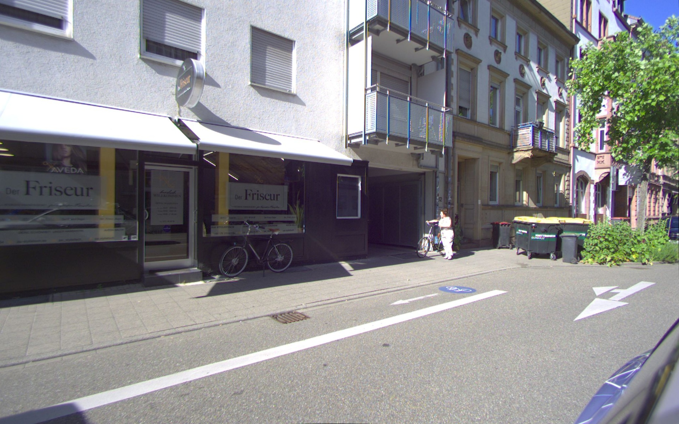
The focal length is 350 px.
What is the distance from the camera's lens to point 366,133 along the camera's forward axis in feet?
29.4

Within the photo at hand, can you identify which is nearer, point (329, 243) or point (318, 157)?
point (318, 157)

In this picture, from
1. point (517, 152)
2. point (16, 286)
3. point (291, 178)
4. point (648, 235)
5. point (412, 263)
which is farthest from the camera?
point (517, 152)

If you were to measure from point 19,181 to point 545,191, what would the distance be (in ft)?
66.8

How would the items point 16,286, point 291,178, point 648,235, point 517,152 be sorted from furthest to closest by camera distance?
1. point 517,152
2. point 648,235
3. point 291,178
4. point 16,286

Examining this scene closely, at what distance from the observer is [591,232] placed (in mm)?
11311

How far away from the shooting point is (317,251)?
9.22 meters

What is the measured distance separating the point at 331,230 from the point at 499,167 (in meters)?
9.60

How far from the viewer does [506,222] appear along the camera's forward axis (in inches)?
542

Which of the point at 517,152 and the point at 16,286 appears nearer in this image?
the point at 16,286

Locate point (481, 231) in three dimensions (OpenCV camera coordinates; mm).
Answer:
(5879, 910, 14092)

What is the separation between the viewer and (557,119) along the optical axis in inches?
741

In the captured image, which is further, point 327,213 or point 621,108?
point 621,108

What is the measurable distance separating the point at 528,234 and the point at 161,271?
11.1 meters

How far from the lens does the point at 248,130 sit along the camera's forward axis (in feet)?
25.5

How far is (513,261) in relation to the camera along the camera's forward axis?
10.8m

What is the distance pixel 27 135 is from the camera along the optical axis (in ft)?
14.1

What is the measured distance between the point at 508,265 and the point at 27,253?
11028 mm

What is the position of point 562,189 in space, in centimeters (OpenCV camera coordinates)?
(1274, -99, 1967)

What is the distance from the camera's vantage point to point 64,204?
6019 mm

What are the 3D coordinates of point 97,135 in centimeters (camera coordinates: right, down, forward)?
(-318, -94, 470)

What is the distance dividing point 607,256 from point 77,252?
13.8 meters

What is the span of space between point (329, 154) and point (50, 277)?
5.43m
